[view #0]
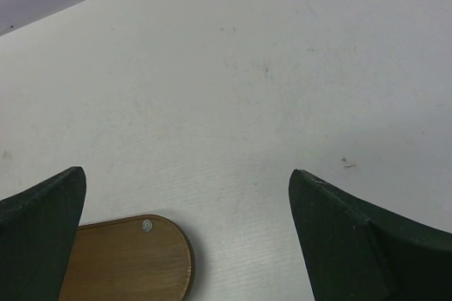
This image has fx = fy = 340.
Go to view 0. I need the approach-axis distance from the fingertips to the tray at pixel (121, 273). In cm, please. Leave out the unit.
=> 2.7
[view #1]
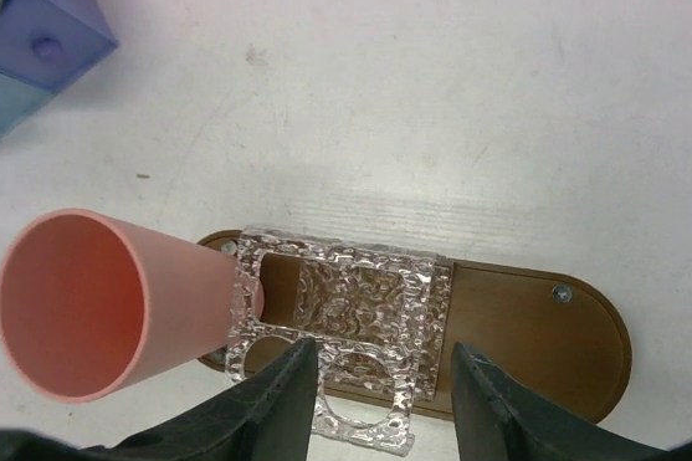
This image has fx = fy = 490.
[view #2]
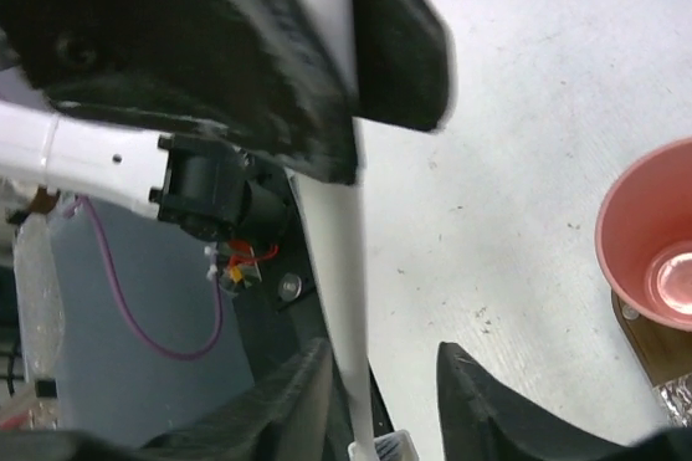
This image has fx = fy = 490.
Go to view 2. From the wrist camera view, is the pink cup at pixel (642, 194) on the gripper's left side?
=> No.
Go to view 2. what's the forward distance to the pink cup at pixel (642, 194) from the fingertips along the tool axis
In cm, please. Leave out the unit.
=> 11.5
